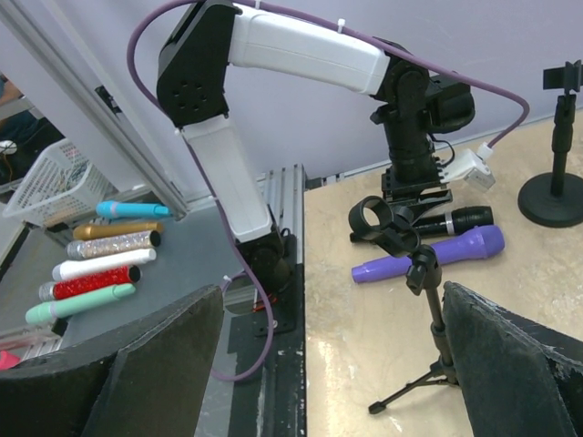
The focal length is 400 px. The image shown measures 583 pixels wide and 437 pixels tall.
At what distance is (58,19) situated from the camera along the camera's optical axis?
0.709 m

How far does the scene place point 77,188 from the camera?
43.92 inches

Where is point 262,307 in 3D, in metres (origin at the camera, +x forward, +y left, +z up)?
(0.667, 0.046, -0.148)

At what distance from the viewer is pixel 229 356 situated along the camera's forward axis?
0.636 meters

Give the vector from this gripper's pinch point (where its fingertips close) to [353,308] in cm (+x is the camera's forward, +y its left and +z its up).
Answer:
(46.1, -8.3, -11.1)

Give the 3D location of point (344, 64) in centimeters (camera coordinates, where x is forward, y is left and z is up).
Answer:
(44.4, -6.1, 17.4)

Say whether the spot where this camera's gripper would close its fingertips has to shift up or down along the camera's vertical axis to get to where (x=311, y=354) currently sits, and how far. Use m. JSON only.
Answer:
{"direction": "down", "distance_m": 0.174}

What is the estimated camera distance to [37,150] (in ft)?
5.195

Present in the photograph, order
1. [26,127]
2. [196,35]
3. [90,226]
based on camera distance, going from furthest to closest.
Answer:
[26,127] > [90,226] > [196,35]

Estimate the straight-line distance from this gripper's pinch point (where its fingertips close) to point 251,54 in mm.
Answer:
348

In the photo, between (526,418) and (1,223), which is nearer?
(526,418)

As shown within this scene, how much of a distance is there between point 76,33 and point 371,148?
582 mm

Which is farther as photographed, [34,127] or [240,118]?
[34,127]

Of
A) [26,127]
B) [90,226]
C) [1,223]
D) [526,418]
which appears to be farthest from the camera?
[1,223]

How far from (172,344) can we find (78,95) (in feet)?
2.521

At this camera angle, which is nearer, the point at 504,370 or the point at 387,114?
the point at 504,370

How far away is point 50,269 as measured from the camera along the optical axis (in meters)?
2.608

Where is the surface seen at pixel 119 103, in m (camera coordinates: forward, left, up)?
(0.815, 0.333, 0.226)

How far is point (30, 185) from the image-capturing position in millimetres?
1273

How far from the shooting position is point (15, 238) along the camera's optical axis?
294.6cm

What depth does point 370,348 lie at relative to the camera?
554 mm

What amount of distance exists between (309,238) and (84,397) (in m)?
0.680

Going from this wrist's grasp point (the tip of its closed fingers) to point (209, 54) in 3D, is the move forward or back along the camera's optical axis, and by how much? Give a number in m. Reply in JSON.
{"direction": "forward", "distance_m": 0.263}

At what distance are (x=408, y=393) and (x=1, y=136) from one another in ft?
5.415

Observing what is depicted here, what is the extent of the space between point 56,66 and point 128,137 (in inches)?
6.71

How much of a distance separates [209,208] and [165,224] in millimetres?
112

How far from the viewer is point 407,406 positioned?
18.94 inches
